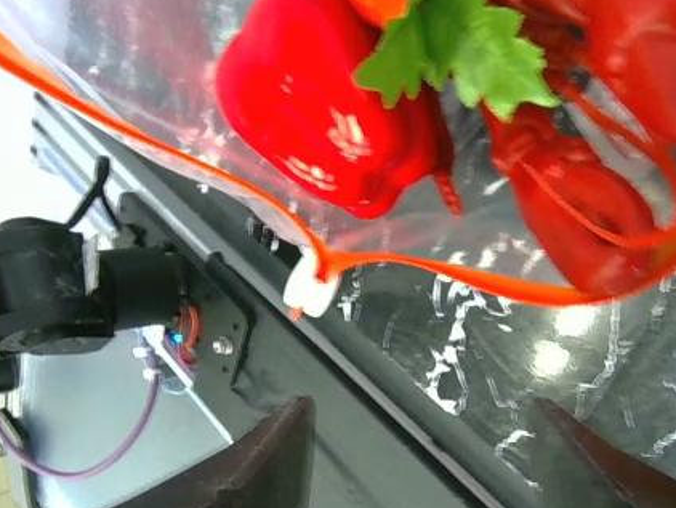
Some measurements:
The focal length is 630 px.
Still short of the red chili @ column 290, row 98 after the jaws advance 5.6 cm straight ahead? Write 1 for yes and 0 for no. 1
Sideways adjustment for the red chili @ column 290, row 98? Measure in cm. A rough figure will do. left: 5
